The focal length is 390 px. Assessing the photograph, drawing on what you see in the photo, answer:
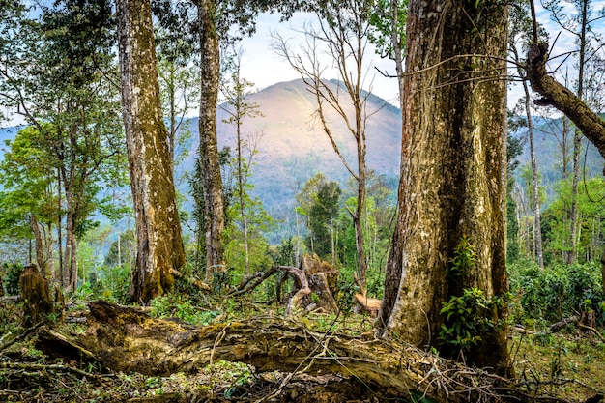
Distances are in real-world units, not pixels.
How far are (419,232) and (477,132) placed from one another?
3.13ft

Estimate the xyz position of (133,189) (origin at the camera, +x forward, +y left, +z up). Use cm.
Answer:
(588, 257, 18)

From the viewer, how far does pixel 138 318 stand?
2.55m

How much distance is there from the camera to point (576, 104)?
2.68 meters

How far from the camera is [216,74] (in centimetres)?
952

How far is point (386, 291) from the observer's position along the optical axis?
135 inches

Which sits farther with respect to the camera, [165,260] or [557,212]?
[557,212]

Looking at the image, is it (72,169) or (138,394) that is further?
(72,169)

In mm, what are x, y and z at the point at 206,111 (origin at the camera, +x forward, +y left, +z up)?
(9320, 2321, 2169)

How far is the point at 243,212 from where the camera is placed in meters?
20.9

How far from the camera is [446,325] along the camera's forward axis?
9.92 ft

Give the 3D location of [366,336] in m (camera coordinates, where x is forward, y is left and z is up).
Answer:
(2.47, -0.41, -0.87)

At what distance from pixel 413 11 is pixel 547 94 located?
1.38 metres

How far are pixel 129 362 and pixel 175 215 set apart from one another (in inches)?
157

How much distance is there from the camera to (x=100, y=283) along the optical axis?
7.46m

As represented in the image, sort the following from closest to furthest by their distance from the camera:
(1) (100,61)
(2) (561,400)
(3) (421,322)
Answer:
(2) (561,400)
(3) (421,322)
(1) (100,61)

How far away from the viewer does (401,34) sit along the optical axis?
36.9 feet

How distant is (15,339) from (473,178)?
11.3 ft

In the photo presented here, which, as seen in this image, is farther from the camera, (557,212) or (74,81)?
(557,212)

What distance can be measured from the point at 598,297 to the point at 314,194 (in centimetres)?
3330

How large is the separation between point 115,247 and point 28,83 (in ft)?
132

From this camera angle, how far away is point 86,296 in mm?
6258

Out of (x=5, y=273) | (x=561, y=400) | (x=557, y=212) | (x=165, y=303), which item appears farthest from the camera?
(x=557, y=212)
